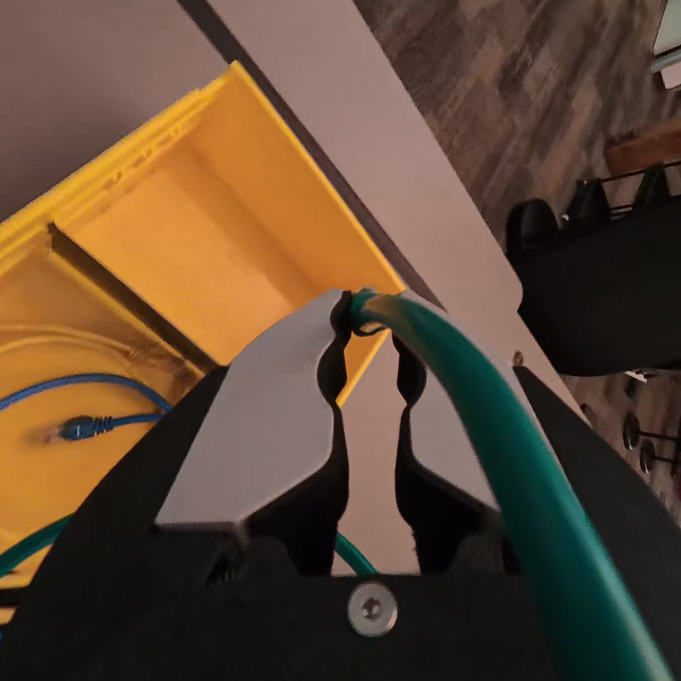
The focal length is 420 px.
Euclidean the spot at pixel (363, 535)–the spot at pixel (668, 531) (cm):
45.3
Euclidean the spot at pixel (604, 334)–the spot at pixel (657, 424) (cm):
305.9
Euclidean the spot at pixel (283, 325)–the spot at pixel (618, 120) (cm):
345.5
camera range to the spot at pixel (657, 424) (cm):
309.9
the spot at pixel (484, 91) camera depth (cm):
171.2
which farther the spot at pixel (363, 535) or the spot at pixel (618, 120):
spot at pixel (618, 120)
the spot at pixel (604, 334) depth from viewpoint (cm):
84.7
